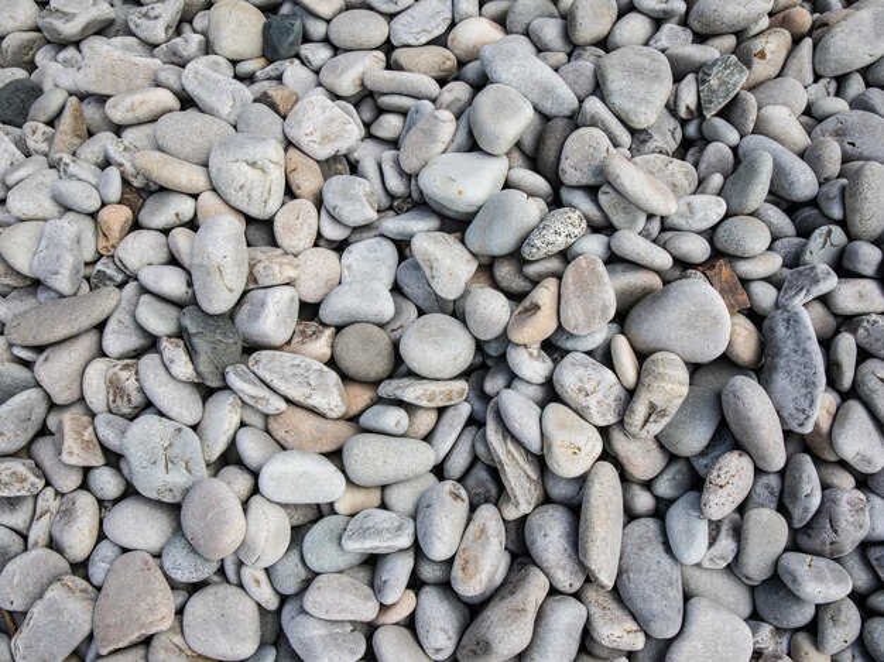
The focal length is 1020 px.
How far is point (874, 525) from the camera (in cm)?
73.0
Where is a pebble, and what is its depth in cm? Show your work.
Location: (797, 366)
Endpoints: (785, 309), (799, 431)
Size in pixels = sqrt((799 - 785)^2 + (431 - 309)^2) = 123 px
True size: about 8.9 cm
Depth = focal length * true size / size in pixels = 1020 * 8.9 / 123 = 73.8 cm
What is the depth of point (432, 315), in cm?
81.2
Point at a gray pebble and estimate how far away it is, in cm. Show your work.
Location: (650, 579)
Endpoints: (637, 520), (663, 637)
Size in pixels = sqrt((663 - 637)^2 + (637 - 520)^2) = 120 px
True size: about 8.6 cm
Depth = focal length * true size / size in pixels = 1020 * 8.6 / 120 = 73.1 cm
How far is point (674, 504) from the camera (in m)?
0.750
